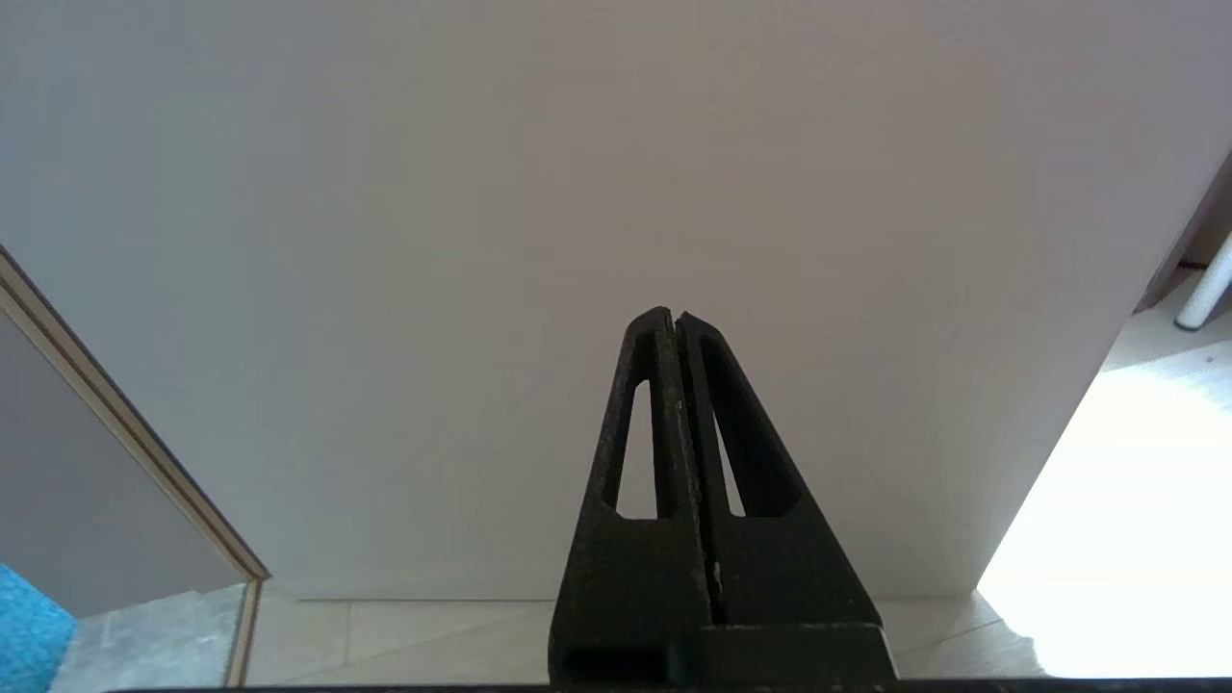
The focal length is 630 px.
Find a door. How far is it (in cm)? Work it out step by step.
Position in the image: (616, 240)
Opposite edges: (51, 299), (1136, 299)
Size in pixels = 1136 - 51 = 1085 px
Actual size ≈ 90.6 cm
Depth = focal length · actual size / size in pixels = 630 · 90.6 / 1085 = 52.6 cm
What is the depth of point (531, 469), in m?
0.676
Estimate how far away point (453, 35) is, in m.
0.383
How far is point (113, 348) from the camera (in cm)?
58.0
